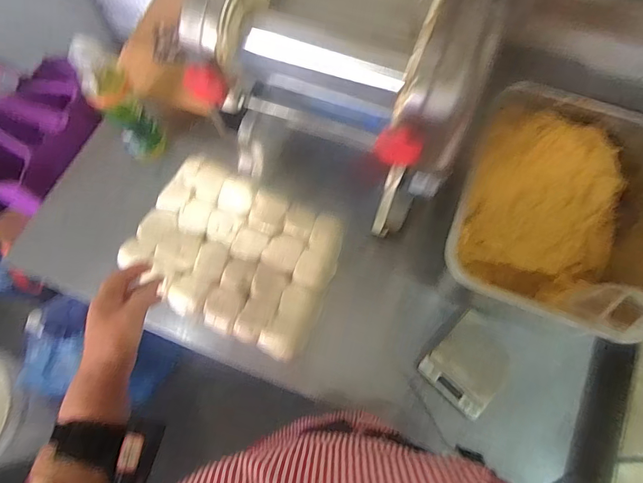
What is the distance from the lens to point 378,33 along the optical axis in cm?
50.0

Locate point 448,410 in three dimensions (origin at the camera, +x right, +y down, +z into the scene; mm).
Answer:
(184, 245, 579)

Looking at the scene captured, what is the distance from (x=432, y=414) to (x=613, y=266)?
13.61 inches

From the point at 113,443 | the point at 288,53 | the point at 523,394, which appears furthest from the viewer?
the point at 523,394

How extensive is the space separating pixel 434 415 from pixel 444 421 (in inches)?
0.66

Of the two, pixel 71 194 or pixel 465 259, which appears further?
pixel 71 194

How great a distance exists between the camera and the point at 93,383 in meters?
0.399

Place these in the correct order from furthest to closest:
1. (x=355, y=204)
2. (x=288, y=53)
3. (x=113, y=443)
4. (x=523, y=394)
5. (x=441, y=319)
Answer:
(x=355, y=204), (x=441, y=319), (x=523, y=394), (x=288, y=53), (x=113, y=443)

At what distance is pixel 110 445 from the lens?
1.303ft

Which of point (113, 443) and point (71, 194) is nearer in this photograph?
point (113, 443)

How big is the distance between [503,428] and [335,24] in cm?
59.3

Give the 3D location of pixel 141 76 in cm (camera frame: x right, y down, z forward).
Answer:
(-31.7, -29.0, 70.1)

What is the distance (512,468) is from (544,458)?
0.165 ft

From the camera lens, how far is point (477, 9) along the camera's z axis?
0.378 meters

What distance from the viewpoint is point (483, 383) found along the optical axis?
0.583 metres

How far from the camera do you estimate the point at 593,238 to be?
0.600 m

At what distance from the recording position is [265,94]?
0.570m

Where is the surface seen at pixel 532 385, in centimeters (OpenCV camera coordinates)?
(30.4, 20.6, 57.2)

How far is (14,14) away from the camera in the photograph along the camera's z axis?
1.056 meters

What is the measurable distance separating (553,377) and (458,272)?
223 mm

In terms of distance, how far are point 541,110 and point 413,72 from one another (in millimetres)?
380

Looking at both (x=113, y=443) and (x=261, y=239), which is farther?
(x=261, y=239)

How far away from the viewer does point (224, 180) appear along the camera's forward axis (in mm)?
659
